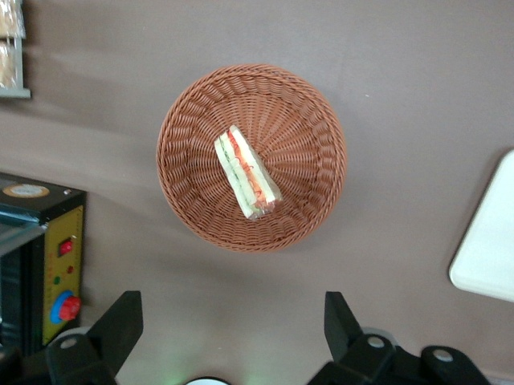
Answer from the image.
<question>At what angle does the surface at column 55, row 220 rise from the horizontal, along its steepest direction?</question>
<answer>~89 degrees</answer>
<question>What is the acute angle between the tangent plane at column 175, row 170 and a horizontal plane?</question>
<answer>~60 degrees</answer>
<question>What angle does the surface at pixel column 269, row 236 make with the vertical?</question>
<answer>~33 degrees</answer>
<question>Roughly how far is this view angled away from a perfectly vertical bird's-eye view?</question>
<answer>~16 degrees</answer>
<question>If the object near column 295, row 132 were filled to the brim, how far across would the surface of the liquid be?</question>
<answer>~10.8 inches</answer>
